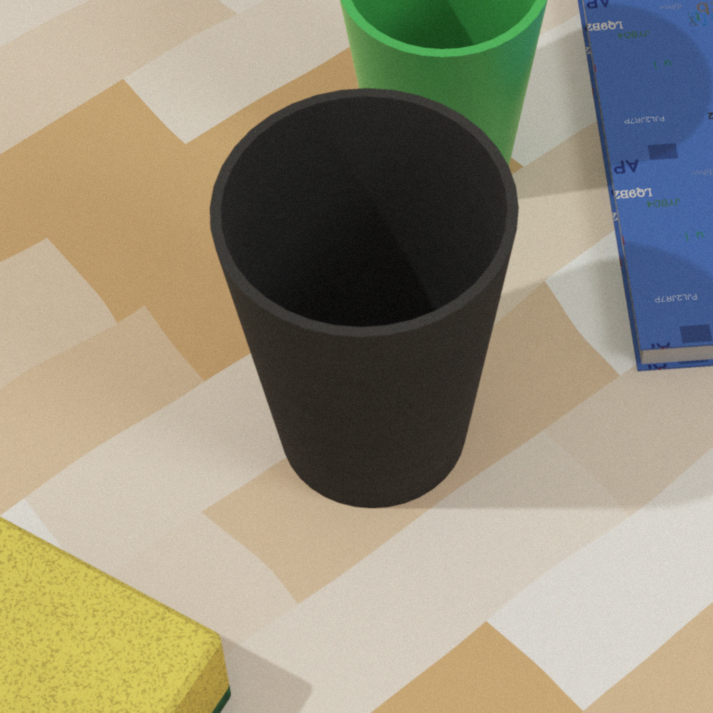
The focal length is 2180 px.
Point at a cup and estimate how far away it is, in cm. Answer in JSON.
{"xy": [363, 254], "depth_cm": 65.0}
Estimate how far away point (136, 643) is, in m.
0.59
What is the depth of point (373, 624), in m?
0.64
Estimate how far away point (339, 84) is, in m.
0.75
